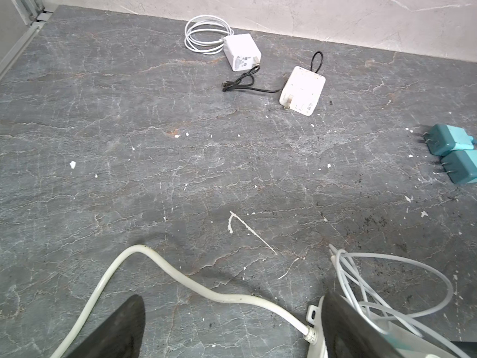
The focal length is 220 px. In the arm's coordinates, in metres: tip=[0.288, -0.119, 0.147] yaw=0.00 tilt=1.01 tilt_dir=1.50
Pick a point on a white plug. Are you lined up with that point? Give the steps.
White plug: pixel (242, 52)
Spot straight below the gripper: (217, 318)
Gap right in the image ≈ 0.029 m
Gap up in the image ≈ 0.356 m
Image right, in the arm's axes = (cos(yaw), sin(yaw)) = (cos(0.00), sin(0.00)) = (1.000, 0.000)
Image up, in the arm's axes = (-sin(yaw), cos(yaw)) = (0.000, 1.000)
Move = gap right × image right + gap up × image up = 0.029 × (1.000, 0.000) + 0.356 × (0.000, 1.000) = (0.029, 0.356) m
New position = tip + move = (0.288, -0.119) + (0.029, 0.356) = (0.317, 0.237) m
Length of the move = √(0.029² + 0.356²) = 0.357 m
Lined up (within 0.02 m)? 0.357 ≥ 0.02, so no
